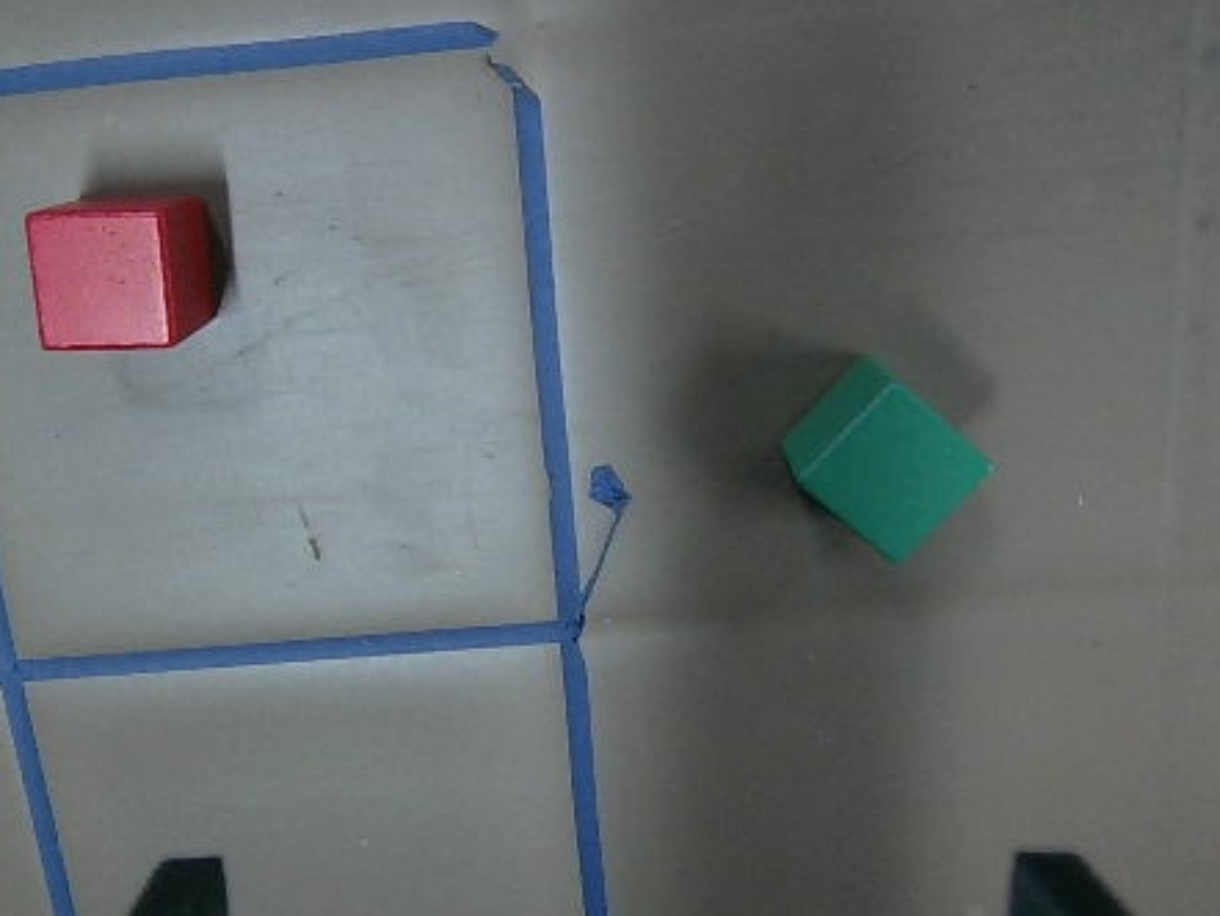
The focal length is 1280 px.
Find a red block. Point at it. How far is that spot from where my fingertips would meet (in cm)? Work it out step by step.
Where the fingertips would meet: pixel (628, 880), depth ~ 16.0 cm
Red block: pixel (120, 266), depth ~ 41.7 cm
Forward = object depth - fingertip depth = 41.7 - 16.0 = 25.7 cm
Right of the fingertips ~ -14.5 cm
Down from the fingertips ~ -10.8 cm
Straight-line distance = sqrt(forward**2 + right**2 + down**2) = sqrt(25.7**2 + (-14.5)**2 + (-10.8)**2) = 31.4 cm
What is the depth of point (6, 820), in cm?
53.0
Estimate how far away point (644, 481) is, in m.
0.503
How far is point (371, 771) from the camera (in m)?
0.533
